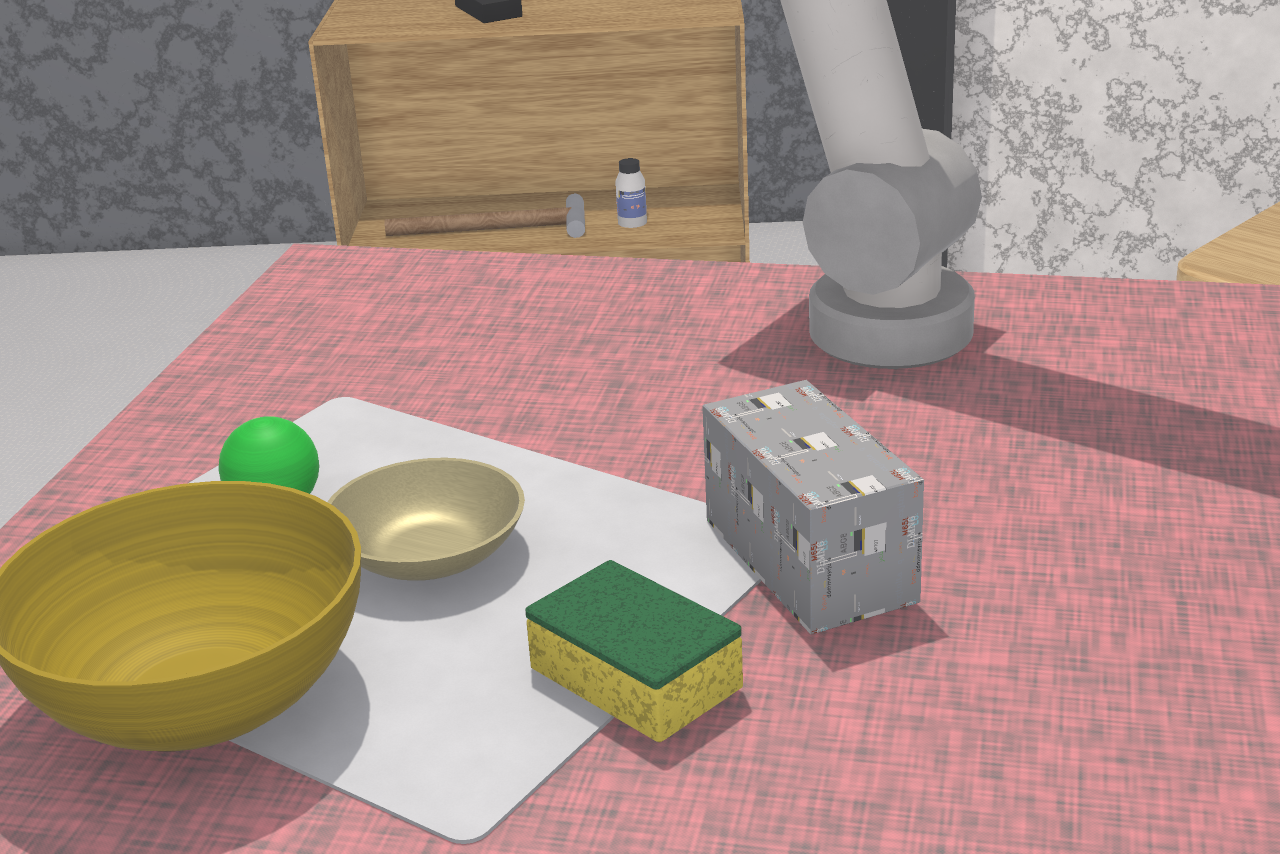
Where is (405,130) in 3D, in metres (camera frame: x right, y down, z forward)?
(-0.356, -0.450, 2.670)

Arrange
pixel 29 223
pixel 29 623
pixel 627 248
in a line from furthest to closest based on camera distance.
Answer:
pixel 29 223, pixel 627 248, pixel 29 623

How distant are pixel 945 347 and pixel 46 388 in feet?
7.032

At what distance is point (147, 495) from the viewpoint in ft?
2.959

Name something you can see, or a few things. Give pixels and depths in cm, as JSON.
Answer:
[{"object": "bowl", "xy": [179, 612], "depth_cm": 90.6}, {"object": "box", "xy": [813, 505], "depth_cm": 85.3}]

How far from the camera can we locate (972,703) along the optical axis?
83.4 centimetres

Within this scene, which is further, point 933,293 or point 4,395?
point 4,395

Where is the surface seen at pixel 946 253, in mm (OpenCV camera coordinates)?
(454, -257, 2602)

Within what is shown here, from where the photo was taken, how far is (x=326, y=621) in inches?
31.40

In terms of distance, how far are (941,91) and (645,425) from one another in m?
1.376

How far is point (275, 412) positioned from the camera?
1139 millimetres

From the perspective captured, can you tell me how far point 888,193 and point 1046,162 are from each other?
4.982 ft

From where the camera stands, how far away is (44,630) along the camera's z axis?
0.860 metres

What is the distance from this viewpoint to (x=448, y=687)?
2.829 feet

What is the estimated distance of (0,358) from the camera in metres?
3.045

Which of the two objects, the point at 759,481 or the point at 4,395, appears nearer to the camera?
the point at 759,481

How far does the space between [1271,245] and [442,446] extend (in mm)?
1305

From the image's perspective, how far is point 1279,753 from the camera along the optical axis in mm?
790
